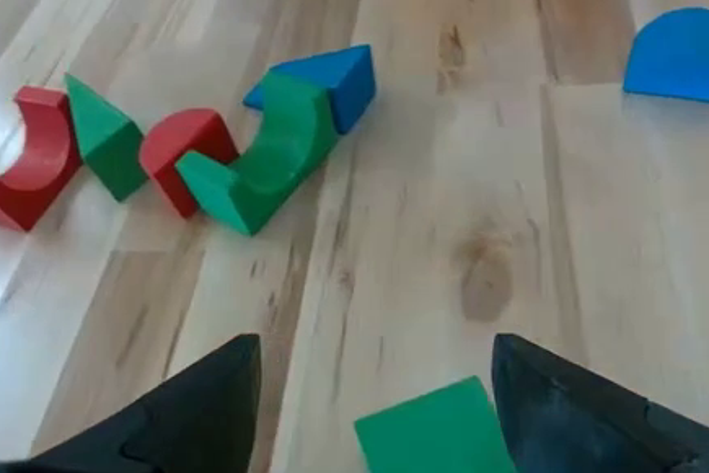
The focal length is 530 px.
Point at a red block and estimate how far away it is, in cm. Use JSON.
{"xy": [10, 198], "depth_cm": 22.5}
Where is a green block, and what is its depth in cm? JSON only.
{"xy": [440, 467], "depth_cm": 13.6}
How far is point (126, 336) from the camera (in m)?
0.199
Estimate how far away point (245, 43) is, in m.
0.282
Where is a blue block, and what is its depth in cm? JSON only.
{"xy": [683, 49], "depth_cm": 20.1}
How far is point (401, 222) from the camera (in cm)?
20.3
